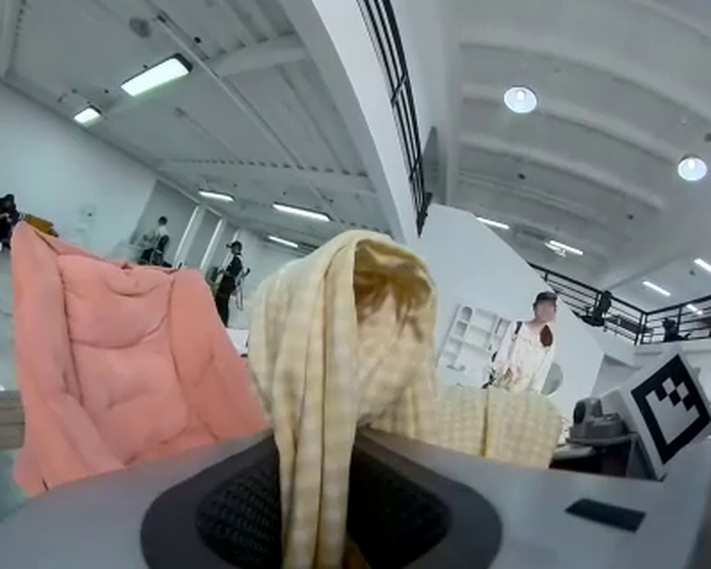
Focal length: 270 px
Estimate the true distance between the spot at pixel (309, 214) and the spot at pixel (540, 259). (in metres) Format: JSON
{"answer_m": 6.79}
Estimate the true distance between the spot at pixel (89, 193) and the spot at pixel (171, 307). (in metres) Format: JSON
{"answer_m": 5.60}
Estimate the true distance between the spot at pixel (546, 238) and the spot at pixel (453, 359). (in metres) Format: JSON
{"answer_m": 5.52}
